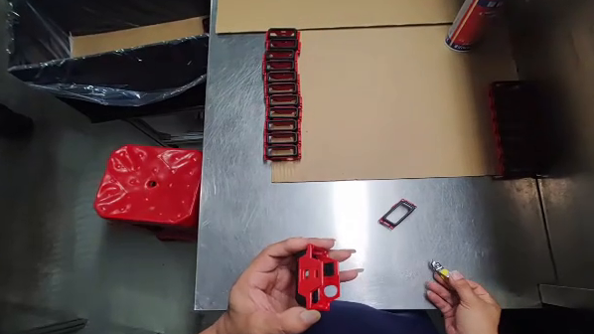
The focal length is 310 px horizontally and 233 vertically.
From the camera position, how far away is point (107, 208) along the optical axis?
36.81 inches

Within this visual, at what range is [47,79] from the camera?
2.882 feet

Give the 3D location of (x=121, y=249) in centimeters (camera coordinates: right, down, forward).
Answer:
(-83.7, 51.9, 144.1)

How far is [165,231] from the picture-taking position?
1.437 m

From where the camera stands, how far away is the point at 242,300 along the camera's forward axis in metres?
0.231

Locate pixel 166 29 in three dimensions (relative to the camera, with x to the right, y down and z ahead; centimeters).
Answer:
(-35.8, -48.9, 99.3)

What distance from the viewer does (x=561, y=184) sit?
0.468 metres

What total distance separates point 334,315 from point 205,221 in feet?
1.016

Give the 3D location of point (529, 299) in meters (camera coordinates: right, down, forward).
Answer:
(0.365, 0.272, 0.438)

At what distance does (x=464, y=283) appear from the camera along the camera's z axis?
400 millimetres

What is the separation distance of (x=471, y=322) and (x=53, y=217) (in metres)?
1.835

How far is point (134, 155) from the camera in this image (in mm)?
988

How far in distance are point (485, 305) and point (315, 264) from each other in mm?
316

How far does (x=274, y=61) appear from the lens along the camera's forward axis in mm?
641

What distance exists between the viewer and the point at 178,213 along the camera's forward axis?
36.34 inches
